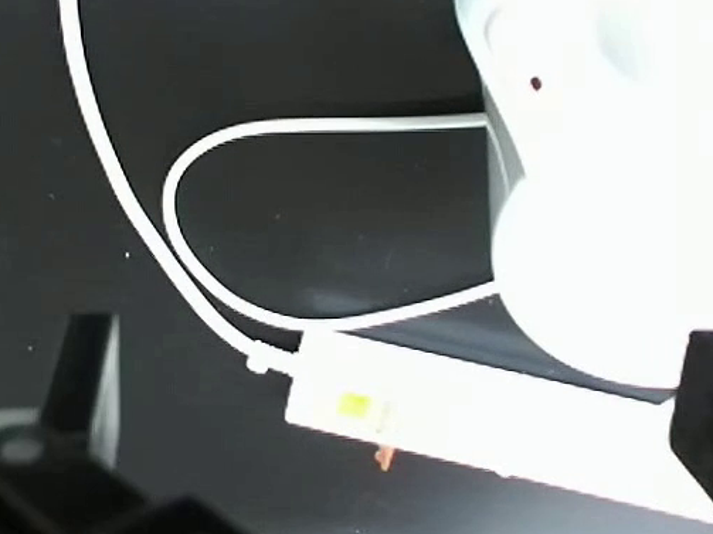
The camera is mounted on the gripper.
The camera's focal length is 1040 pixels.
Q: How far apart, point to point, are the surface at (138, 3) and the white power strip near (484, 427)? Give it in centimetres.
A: 33.9 centimetres
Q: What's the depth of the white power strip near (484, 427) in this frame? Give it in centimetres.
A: 67.6 centimetres
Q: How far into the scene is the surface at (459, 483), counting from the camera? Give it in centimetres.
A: 72.5 centimetres
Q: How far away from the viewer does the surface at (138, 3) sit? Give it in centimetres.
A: 52.7 centimetres
